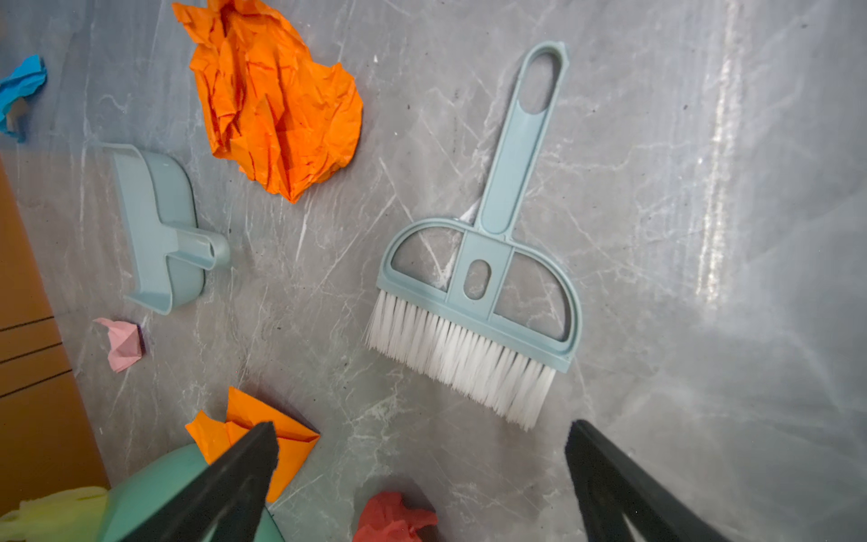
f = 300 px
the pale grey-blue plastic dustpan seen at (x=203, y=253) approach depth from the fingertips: 4.9 inches
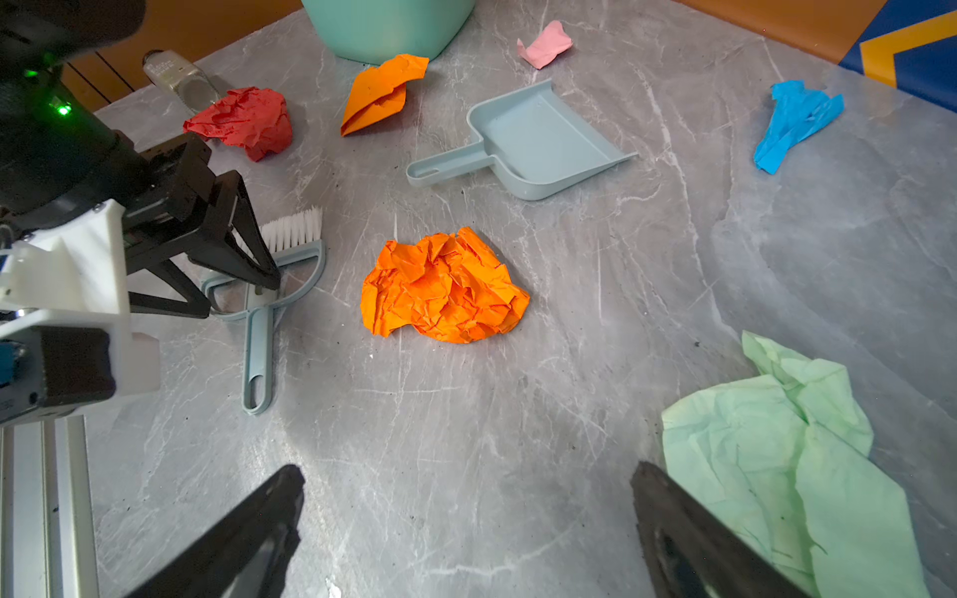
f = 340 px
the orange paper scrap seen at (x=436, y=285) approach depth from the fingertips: 6.3 inches
